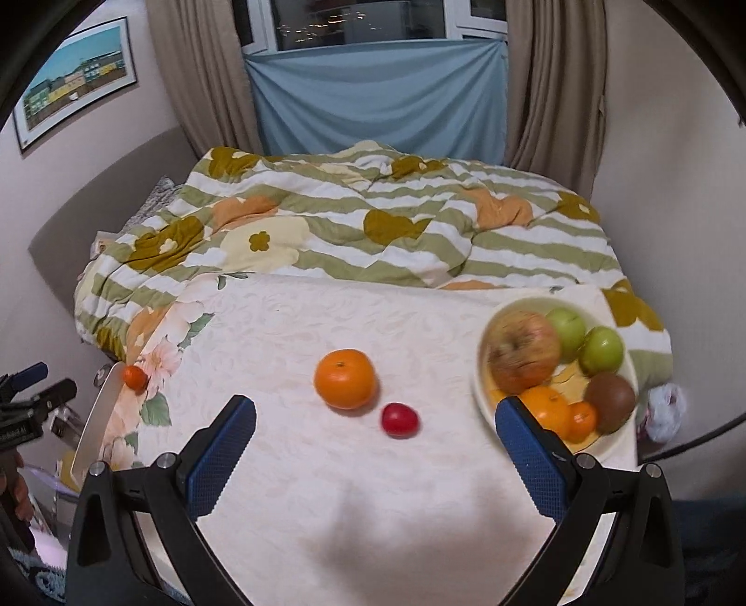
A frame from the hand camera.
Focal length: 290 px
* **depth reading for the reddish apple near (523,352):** 0.22 m
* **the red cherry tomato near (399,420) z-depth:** 0.24 m
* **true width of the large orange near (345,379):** 0.06 m
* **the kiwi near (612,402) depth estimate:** 0.19 m
